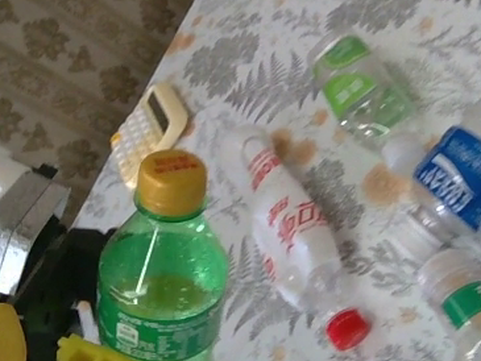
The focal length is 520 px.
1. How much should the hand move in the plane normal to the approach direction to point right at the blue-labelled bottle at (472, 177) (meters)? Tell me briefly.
Move 0.127 m to the right and 0.092 m down.
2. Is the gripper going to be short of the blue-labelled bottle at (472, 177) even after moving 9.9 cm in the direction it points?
Yep.
